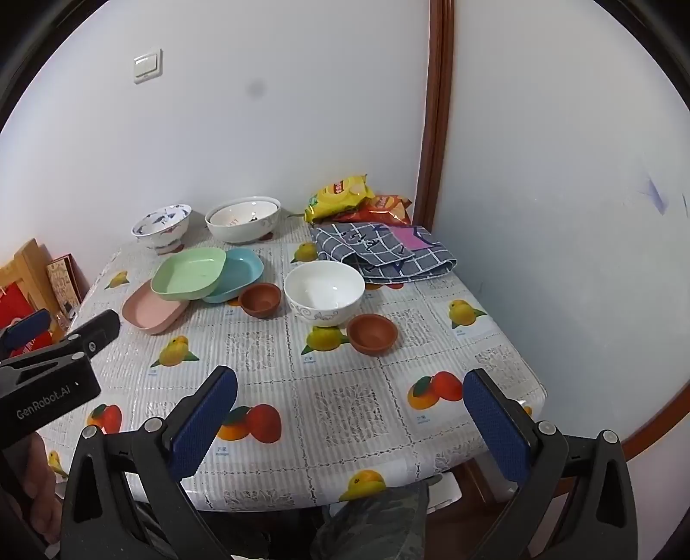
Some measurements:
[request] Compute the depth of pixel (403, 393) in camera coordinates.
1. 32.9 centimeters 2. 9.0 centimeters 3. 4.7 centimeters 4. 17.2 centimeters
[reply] 1
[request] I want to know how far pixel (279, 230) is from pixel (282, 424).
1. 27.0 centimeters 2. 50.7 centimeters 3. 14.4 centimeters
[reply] 2
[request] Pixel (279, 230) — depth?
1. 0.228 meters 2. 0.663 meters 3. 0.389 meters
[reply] 2
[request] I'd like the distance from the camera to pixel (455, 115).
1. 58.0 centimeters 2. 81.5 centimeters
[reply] 1
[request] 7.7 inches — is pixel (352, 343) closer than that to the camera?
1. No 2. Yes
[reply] 1
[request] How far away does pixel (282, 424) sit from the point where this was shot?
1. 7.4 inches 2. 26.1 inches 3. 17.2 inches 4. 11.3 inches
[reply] 4
